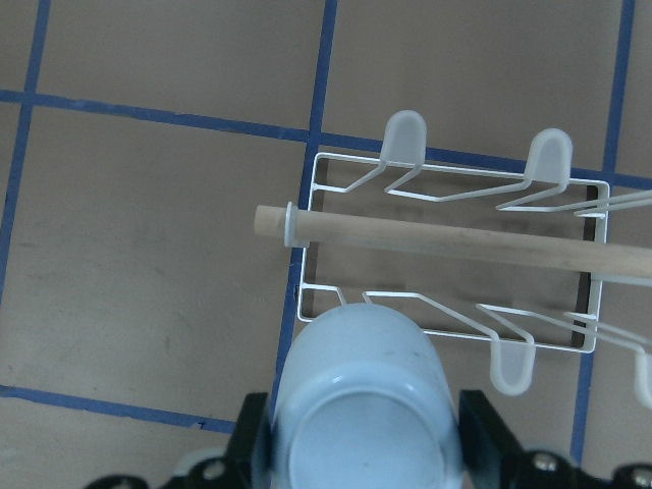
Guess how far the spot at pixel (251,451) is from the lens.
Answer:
~11.5 cm
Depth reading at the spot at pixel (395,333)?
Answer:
~15.9 cm
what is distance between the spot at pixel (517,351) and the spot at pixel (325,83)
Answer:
~25.5 cm
